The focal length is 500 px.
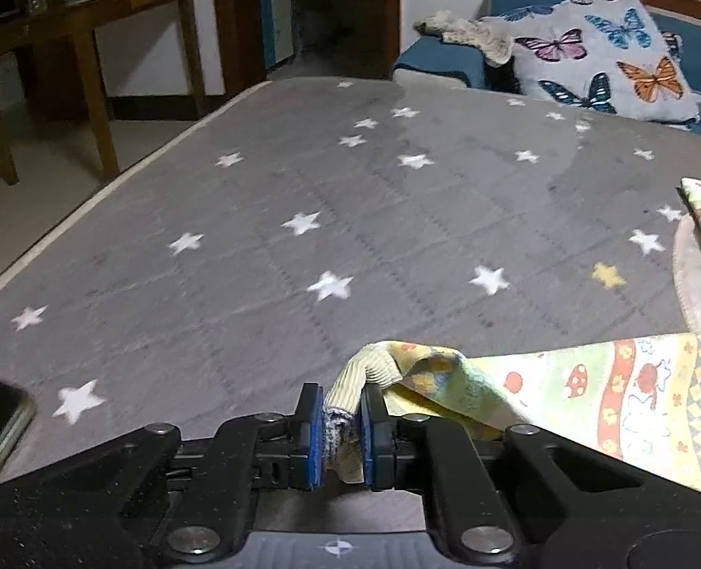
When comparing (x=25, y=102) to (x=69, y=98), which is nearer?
(x=69, y=98)

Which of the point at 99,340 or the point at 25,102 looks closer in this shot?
the point at 99,340

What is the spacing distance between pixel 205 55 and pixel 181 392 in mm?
2339

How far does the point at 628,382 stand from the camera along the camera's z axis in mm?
194

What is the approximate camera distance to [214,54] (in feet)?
7.05

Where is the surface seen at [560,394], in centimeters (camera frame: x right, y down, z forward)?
(8.8, 4.6, 19.3)

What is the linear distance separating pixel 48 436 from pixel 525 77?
57.62 inches

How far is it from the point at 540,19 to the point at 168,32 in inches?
67.60

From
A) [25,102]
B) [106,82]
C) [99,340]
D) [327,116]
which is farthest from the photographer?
[25,102]

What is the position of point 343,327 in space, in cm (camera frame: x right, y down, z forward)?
(-0.3, 2.1, 24.7)

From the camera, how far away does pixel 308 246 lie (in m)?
0.30

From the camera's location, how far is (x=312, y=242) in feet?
1.00

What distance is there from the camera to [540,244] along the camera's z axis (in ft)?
0.98

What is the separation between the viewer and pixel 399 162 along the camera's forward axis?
1.291 feet

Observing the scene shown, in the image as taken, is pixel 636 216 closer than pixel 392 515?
No

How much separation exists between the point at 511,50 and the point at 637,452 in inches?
57.21

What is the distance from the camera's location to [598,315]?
0.25 meters

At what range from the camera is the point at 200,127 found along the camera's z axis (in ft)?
1.56

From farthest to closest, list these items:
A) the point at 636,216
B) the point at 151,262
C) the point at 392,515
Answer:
the point at 636,216
the point at 151,262
the point at 392,515

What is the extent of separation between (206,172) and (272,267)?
151mm

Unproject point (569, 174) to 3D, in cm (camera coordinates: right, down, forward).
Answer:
(17.9, -8.9, 37.6)

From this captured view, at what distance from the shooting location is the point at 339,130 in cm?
44.9

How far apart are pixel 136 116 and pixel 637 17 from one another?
244.5 centimetres
